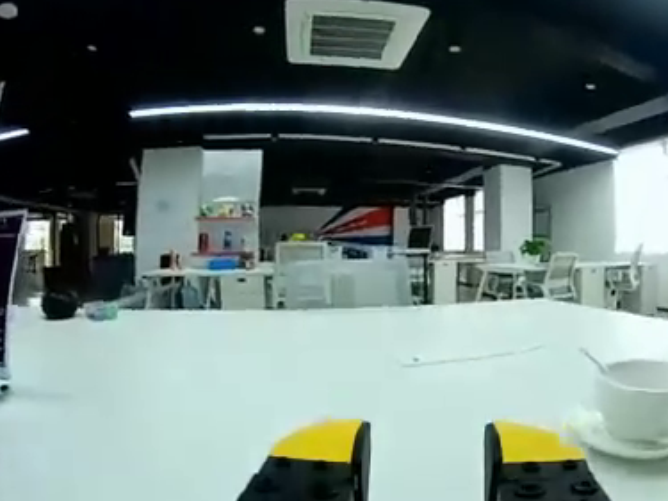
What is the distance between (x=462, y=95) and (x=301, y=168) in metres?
2.765

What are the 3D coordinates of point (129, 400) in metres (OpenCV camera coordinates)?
(-0.283, 0.190, 0.420)

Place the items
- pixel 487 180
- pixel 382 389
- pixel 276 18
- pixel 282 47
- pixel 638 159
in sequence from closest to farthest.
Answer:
1. pixel 382 389
2. pixel 276 18
3. pixel 282 47
4. pixel 638 159
5. pixel 487 180

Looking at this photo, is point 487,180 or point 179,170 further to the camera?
point 487,180

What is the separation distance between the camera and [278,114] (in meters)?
4.658

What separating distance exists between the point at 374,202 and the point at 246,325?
16.558 ft

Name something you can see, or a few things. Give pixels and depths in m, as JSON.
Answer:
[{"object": "white table", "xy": [264, 398], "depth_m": 0.462}, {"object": "cup", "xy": [647, 398], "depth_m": 0.211}]

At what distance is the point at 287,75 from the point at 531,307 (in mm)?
3233

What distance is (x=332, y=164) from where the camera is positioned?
5723 millimetres

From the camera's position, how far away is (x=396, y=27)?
2.247m

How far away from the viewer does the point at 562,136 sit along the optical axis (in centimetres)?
432.2

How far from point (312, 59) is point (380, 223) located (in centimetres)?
335.1

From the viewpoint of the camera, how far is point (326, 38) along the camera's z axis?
243.3cm

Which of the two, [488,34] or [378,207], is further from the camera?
[378,207]

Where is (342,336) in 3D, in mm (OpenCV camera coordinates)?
(16, 184, 803)

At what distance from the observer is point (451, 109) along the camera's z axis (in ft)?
13.381

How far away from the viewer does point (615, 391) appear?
0.787 feet

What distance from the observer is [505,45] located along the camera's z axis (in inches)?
102.82
